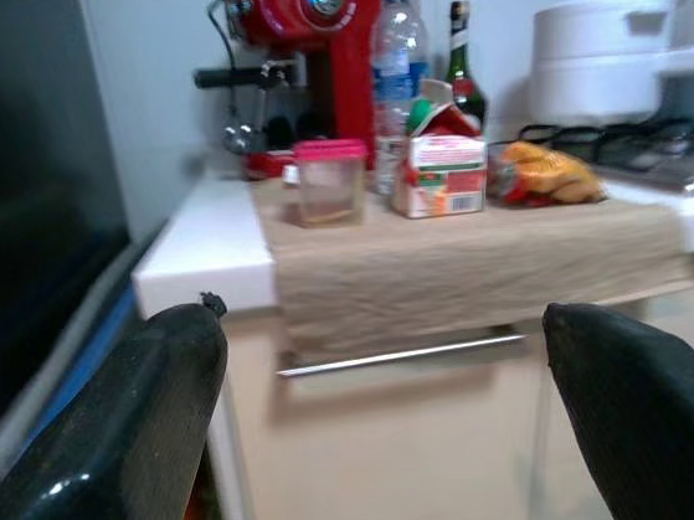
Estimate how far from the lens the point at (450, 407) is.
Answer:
approx. 18 in
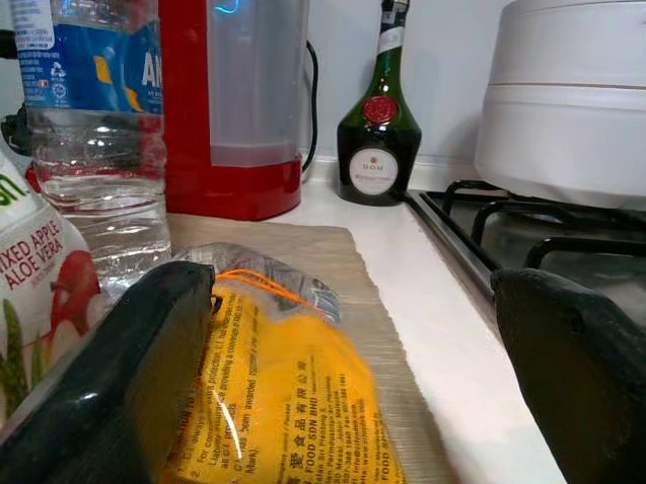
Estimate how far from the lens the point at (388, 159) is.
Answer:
approx. 19 in
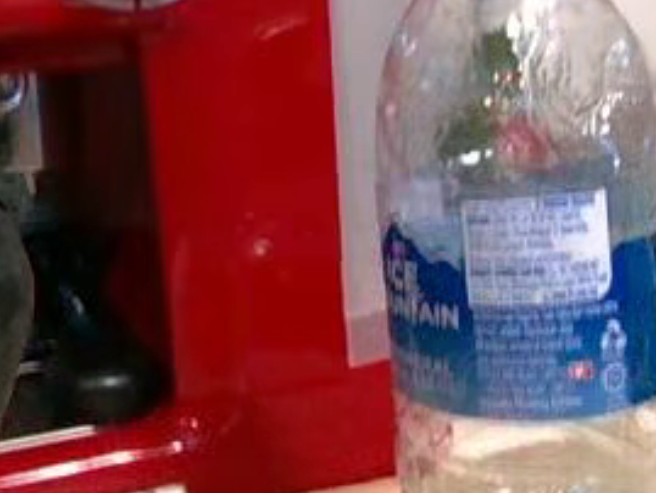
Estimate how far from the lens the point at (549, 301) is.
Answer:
approx. 8 in
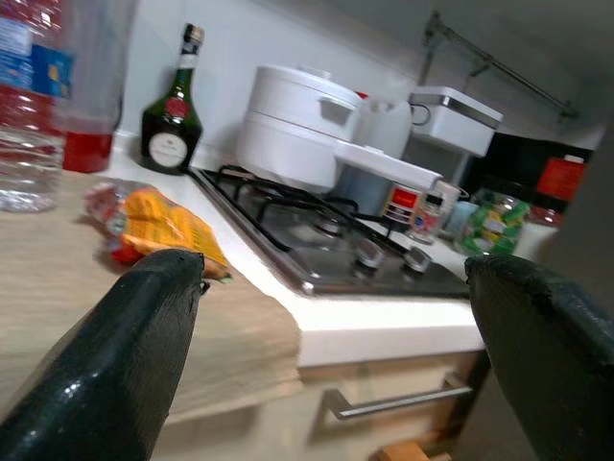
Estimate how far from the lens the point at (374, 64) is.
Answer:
approx. 37 in
